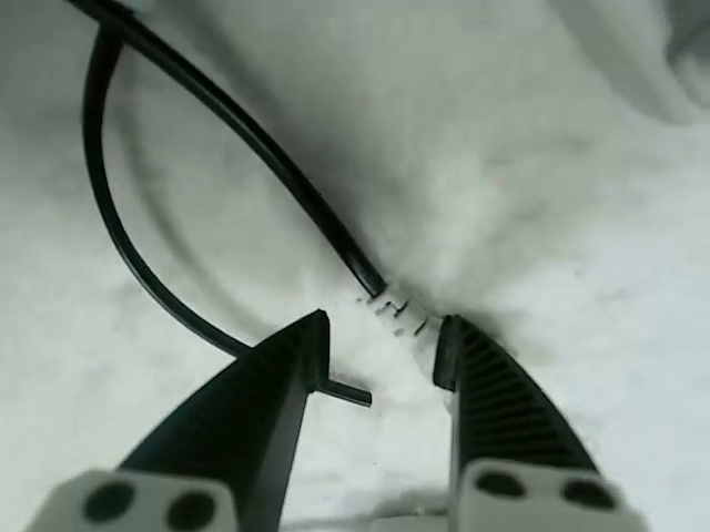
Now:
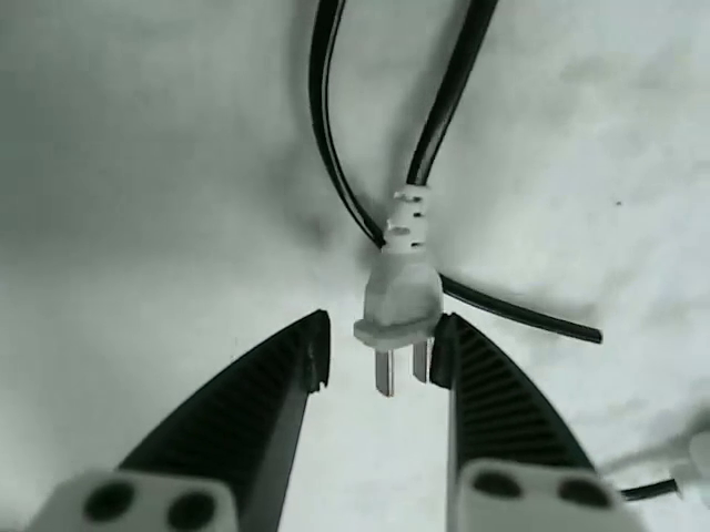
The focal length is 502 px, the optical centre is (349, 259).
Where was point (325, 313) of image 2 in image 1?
on the gripper
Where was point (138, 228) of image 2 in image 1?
out of view
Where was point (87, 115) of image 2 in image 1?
out of view
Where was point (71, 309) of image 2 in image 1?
out of view
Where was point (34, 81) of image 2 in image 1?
out of view
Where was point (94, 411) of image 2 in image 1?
out of view
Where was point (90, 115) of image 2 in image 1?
out of view
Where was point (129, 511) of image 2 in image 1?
on the gripper
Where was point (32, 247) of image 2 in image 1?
out of view
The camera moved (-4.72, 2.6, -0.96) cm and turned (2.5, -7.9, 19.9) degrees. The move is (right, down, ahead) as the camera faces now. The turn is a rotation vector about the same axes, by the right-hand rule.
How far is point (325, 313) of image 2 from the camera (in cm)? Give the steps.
In image 1: it moves with the camera, so can't triangulate
Depth ≈ 12.6 cm
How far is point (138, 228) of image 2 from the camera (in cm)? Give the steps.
In image 1: out of view, so can't triangulate
Depth ≈ 13.3 cm
